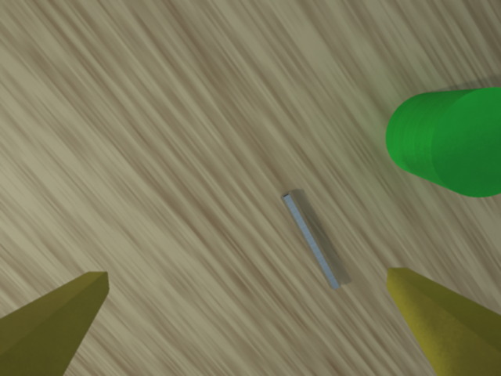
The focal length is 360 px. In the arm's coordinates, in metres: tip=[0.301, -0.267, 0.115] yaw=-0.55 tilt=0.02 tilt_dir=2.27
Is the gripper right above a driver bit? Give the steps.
Driver bit: at (310, 240)
Going straight down, the gripper lands at: (250, 199)
Offset right in the picture ≈ 0.041 m
Offset up in the picture ≈ -0.027 m
Picture right, in the arm's axes = (cos(yaw), sin(yaw)) = (cos(-0.55), sin(-0.55)) = (0.853, -0.523)
Picture up, in the arm's axes = (-sin(yaw), cos(yaw)) = (0.523, 0.853)
Move = offset right × picture right + offset up × picture up = 0.041 × (0.853, -0.523) + (-0.027) × (0.523, 0.853) = (0.021, -0.044) m
Goal = tip + move = (0.301, -0.267) + (0.021, -0.044) = (0.322, -0.311) m
Length of the move = √(0.021² + (-0.044)²) = 0.049 m
Lined up (within 0.02 m)? 0.049 ≥ 0.02, so no
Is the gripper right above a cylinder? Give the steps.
Cylinder: at (450, 139)
Going straight down, the gripper lands at: (250, 199)
Offset right in the picture ≈ 0.100 m
Offset up in the picture ≈ 0.047 m
Picture right, in the arm's axes = (cos(yaw), sin(yaw)) = (cos(-0.55), sin(-0.55)) = (0.853, -0.523)
Picture up, in the arm's axes = (-sin(yaw), cos(yaw)) = (0.523, 0.853)
Move = offset right × picture right + offset up × picture up = 0.100 × (0.853, -0.523) + 0.047 × (0.523, 0.853) = (0.110, -0.012) m
Goal = tip + move = (0.301, -0.267) + (0.110, -0.012) = (0.411, -0.279) m
Length of the move = √(0.110² + (-0.012)²) = 0.111 m
Lined up (within 0.02 m)? 0.111 ≥ 0.02, so no
